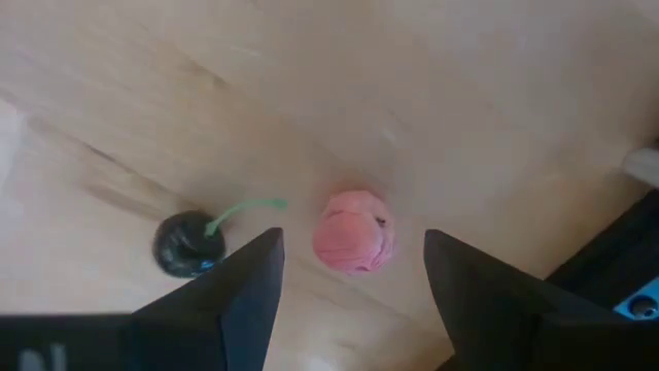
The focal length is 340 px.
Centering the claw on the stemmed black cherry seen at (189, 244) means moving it 2.4 inches to the left and 0.3 inches down.
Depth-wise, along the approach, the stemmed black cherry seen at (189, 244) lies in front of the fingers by 0.3 inches.
